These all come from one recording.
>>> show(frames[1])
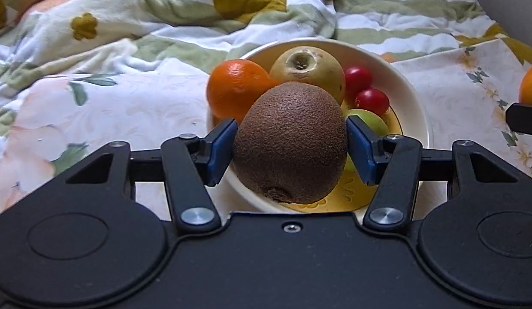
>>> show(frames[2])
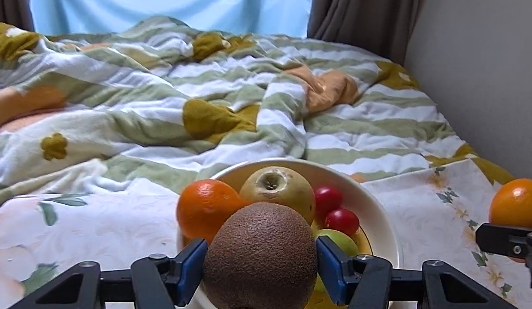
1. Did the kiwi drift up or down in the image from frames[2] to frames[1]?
Up
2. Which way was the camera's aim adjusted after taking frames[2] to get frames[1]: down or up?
Down
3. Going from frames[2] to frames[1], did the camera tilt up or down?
Down
